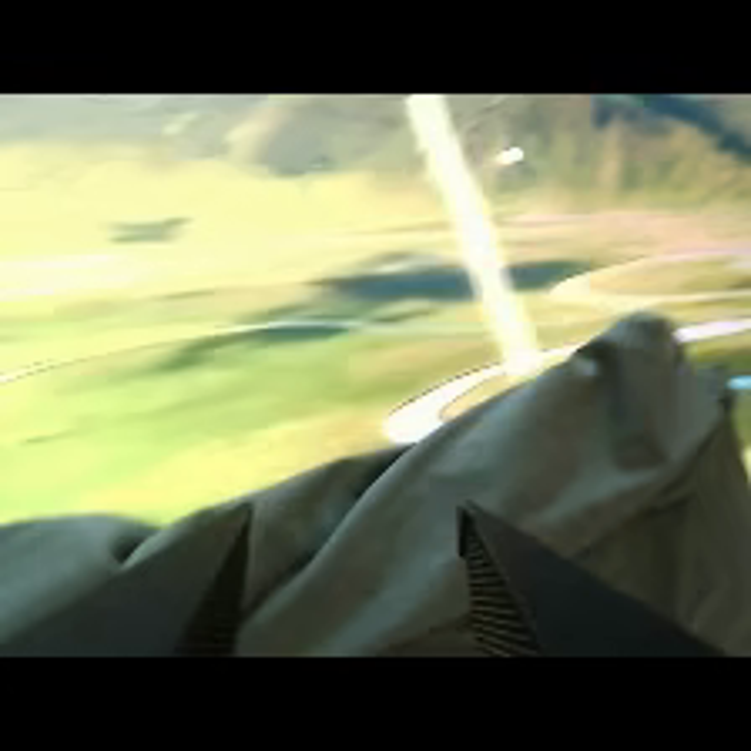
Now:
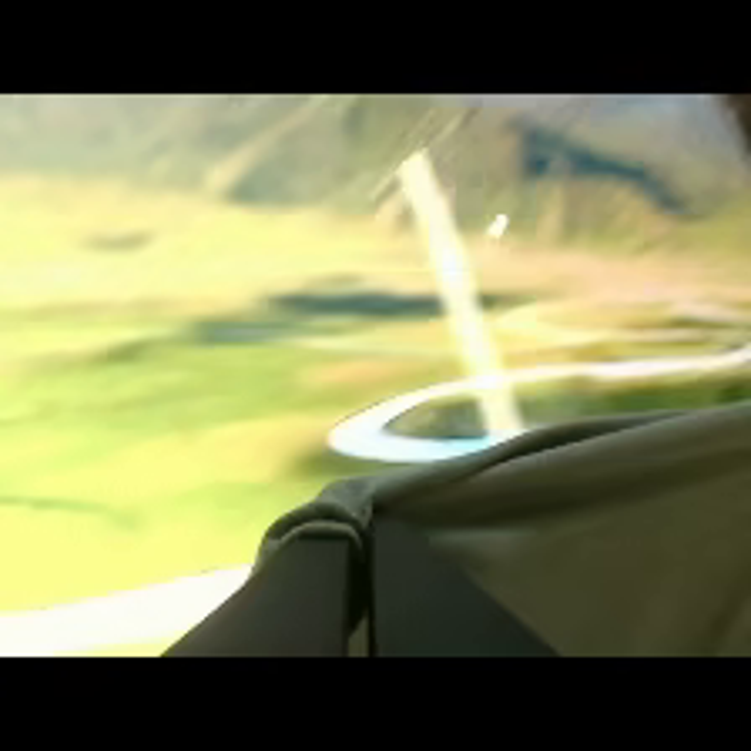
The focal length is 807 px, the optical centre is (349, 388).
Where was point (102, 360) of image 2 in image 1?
[138, 365]
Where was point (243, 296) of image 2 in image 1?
[285, 281]
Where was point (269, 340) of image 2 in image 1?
[317, 329]
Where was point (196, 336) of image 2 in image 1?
[238, 332]
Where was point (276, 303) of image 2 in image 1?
[322, 286]
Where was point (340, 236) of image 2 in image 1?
[385, 205]
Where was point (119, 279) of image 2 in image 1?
[150, 271]
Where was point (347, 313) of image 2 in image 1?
[397, 292]
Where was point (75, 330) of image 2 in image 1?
[107, 332]
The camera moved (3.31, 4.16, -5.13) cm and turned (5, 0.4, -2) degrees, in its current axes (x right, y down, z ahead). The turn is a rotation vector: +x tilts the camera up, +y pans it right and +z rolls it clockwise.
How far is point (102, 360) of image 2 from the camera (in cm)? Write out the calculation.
Match in image 1: (138, 365)
Lens distortion: small
Without the rotation = (138, 365) rotated by (-5, -0.4, 2) degrees = (131, 428)
Shift in y = 428 - 360 = 68 px
Pixels from centre = 428 - 388 = 40 px
Depth = (focal length * move down - pixels from centre * move ahead) / shift = (807 * 4.16 - 40 * (-5.13)) / 68 = (3357.12 - (-205.2)) / 68 = 3562.32 / 68 = 52.4 cm
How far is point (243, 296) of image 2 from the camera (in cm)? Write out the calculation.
Match in image 1: (285, 281)
Lens distortion: small
Without the rotation = (285, 281) rotated by (-5, -0.4, 2) degrees = (282, 350)
Shift in y = 350 - 296 = 54 px
Pixels from centre = 350 - 388 = -38 px
Depth = (focal length * move down - pixels from centre * move ahead) / shift = (807 * 4.16 - (-38) * (-5.13)) / 54 = (3357.12 - 194.94) / 54 = 3162.18 / 54 = 58.6 cm
